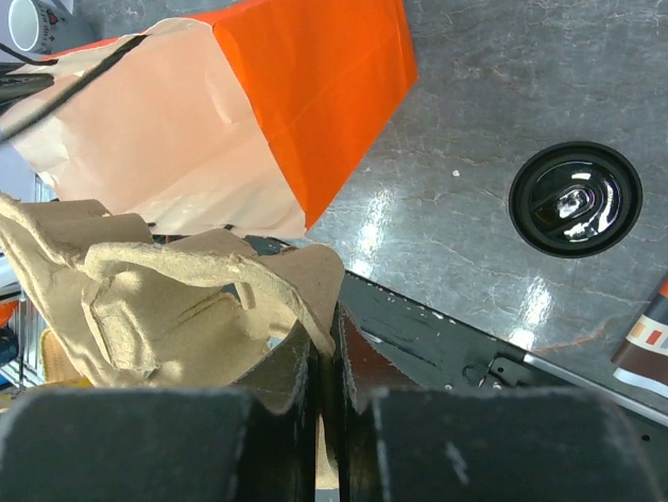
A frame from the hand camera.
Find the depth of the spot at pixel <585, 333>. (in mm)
~410 mm

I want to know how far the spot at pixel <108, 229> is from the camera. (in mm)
~176 mm

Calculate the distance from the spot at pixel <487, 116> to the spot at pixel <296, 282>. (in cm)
~36.4 cm

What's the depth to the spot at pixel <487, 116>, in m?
~0.412 m

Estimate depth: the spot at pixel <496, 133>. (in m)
~0.412 m

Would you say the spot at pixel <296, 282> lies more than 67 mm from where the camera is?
yes

